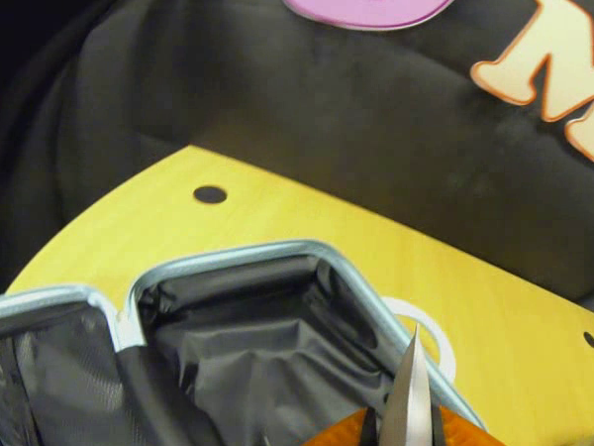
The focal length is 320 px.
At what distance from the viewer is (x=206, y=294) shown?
28.8cm

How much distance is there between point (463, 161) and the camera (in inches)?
18.65

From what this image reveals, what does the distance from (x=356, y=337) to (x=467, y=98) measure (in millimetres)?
428

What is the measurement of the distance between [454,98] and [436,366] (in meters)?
0.436

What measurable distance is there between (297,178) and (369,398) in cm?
44.0

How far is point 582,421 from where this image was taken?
0.241 metres

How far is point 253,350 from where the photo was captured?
0.283 meters

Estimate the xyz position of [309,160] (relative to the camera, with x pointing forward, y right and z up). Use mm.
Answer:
(557, 16, 126)

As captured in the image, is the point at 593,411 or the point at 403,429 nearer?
the point at 403,429

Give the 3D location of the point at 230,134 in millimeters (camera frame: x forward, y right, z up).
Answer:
(566, -134, 186)

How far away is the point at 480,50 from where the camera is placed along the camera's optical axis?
1.192 feet

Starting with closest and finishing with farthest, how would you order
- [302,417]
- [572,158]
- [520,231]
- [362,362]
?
1. [302,417]
2. [362,362]
3. [572,158]
4. [520,231]

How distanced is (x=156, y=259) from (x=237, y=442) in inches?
9.78

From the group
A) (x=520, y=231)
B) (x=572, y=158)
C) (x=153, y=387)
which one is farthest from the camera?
(x=520, y=231)

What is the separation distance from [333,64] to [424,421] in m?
0.517

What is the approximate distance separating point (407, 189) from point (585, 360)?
0.547 m

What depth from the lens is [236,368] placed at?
10.44 inches

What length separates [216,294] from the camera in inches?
11.60

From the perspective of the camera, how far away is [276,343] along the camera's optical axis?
0.963 ft

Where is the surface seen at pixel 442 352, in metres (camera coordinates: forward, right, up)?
(0.285, 0.150, -0.157)

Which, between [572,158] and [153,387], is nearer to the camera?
[153,387]

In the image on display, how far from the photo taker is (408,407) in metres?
0.089
